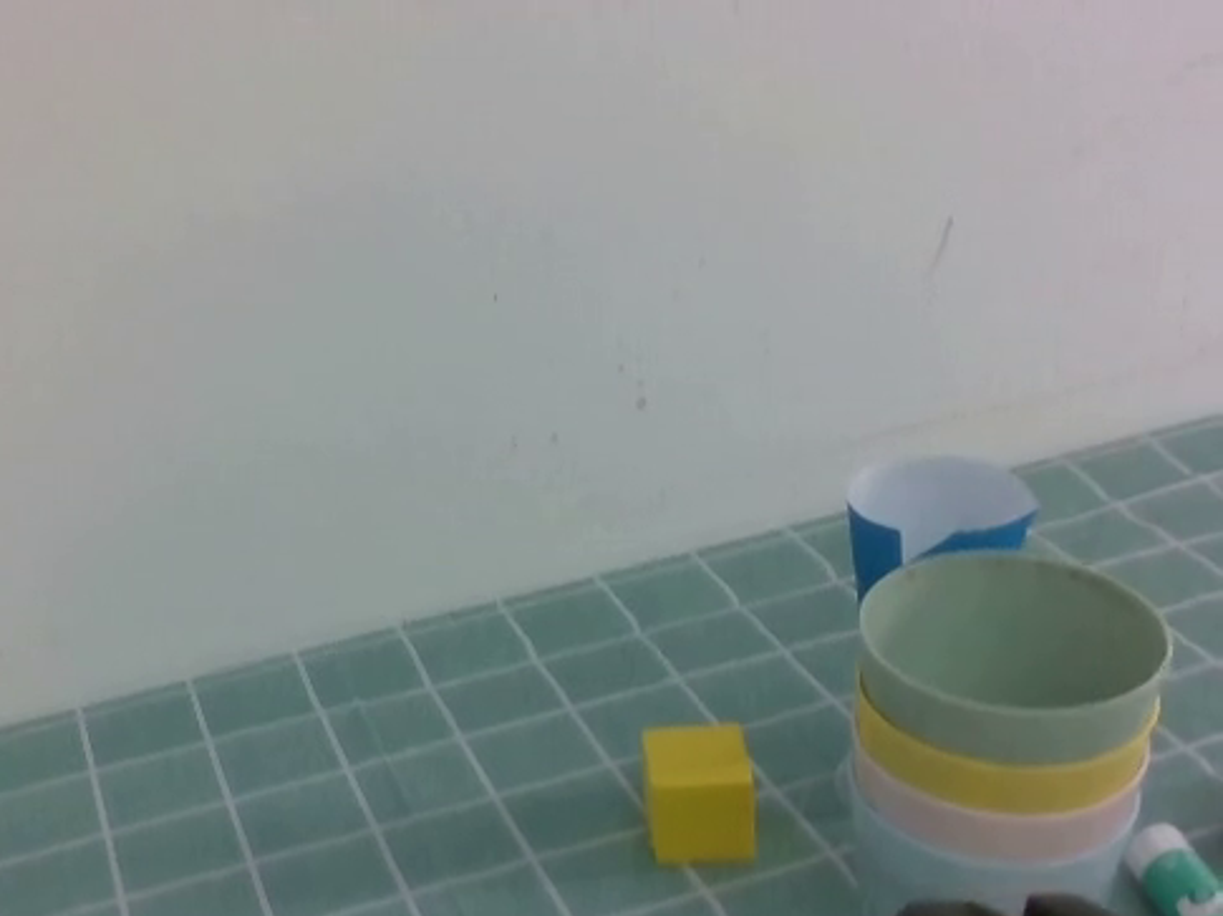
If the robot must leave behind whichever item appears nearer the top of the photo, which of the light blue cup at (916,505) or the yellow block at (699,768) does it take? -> the yellow block
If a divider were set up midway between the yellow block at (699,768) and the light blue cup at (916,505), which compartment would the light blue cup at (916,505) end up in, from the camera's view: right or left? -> right
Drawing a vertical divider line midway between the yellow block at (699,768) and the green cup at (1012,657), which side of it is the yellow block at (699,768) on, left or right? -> left
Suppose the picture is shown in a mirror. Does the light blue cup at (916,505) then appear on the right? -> no
